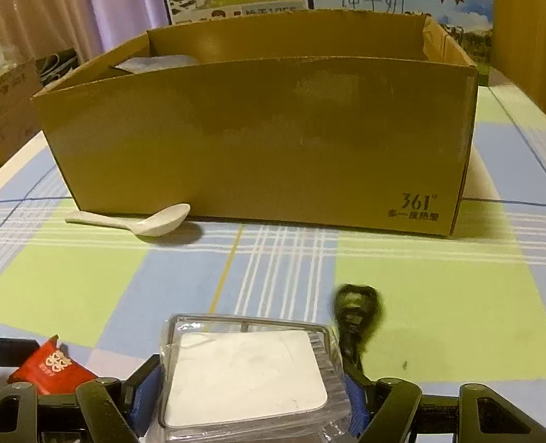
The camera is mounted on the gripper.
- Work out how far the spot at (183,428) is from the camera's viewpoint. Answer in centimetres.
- around 10 cm
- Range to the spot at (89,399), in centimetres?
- around 8 cm
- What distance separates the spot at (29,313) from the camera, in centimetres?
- around 25 cm
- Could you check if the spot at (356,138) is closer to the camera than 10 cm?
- no
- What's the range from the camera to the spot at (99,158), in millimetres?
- around 297 mm
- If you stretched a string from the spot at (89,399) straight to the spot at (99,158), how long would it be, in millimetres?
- around 261 mm
